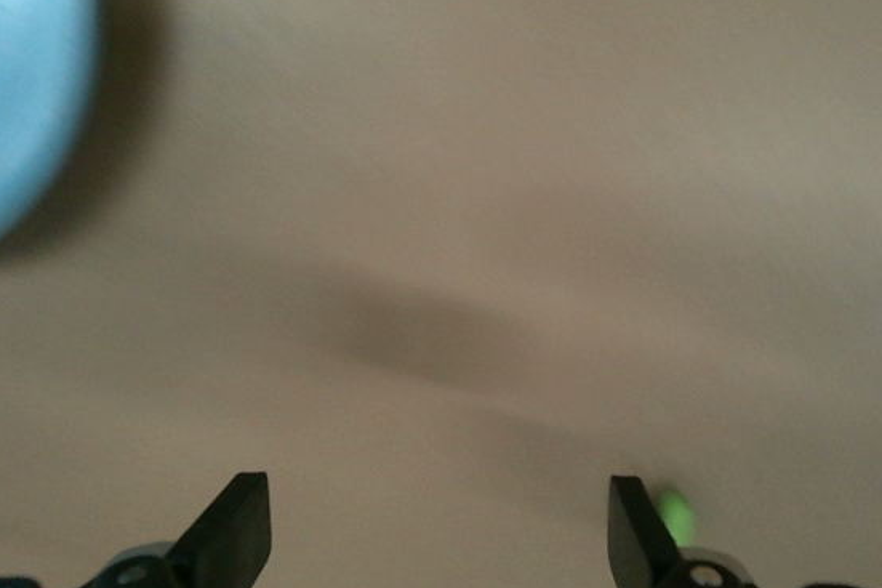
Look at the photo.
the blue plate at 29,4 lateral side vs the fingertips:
left
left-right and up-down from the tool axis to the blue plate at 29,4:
left 14.0 centimeters / up 15.0 centimeters
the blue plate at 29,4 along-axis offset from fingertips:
5.6 centimeters
